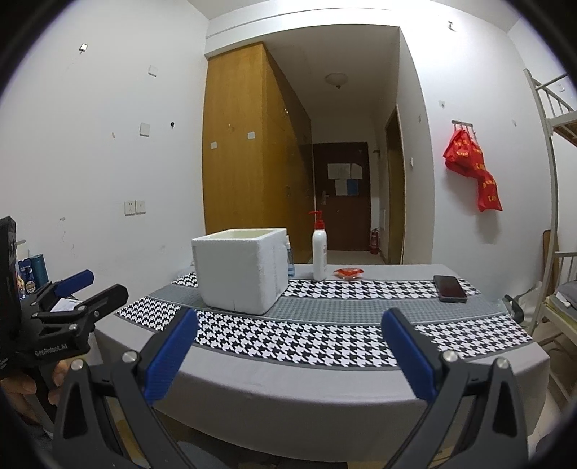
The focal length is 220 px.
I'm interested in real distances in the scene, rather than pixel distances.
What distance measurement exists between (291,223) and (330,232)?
1.800 m

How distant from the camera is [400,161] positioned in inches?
99.58

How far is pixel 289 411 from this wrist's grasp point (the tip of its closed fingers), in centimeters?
20.0

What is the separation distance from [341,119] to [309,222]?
2.115 m

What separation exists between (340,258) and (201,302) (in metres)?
3.295

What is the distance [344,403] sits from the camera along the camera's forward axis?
21.0cm

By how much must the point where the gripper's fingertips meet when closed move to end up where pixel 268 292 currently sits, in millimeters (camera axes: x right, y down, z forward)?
(-44, 62, 330)

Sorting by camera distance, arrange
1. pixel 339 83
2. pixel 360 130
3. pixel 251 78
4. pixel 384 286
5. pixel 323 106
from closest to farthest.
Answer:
1. pixel 384 286
2. pixel 251 78
3. pixel 339 83
4. pixel 323 106
5. pixel 360 130

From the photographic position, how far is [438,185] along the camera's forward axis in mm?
1226

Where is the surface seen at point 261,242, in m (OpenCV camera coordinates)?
(-0.052, -0.005, 0.425)

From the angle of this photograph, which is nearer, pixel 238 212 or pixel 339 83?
pixel 238 212

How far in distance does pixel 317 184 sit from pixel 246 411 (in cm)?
407.2

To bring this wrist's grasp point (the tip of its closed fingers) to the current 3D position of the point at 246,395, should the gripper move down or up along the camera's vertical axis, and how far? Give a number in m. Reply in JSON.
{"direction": "down", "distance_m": 0.161}

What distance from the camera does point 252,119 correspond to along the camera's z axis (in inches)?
62.01

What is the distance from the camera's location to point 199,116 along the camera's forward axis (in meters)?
1.623

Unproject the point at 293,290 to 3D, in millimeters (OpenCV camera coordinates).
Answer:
(11, 120, 574)

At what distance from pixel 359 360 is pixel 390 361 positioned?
48 mm

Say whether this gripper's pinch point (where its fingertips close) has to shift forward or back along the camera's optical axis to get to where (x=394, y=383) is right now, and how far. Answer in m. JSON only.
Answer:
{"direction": "forward", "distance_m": 0.096}

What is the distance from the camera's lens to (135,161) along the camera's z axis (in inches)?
42.31

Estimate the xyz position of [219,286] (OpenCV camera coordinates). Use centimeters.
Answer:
(-14.9, 8.8, 45.3)

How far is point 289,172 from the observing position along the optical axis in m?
2.391

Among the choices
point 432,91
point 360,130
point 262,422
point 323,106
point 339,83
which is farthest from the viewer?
point 360,130

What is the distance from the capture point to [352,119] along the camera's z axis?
358.0 cm

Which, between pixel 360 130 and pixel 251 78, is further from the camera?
pixel 360 130

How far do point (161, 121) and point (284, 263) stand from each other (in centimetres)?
147.3

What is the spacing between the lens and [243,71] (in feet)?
4.889

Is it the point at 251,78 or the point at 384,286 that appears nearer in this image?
the point at 384,286
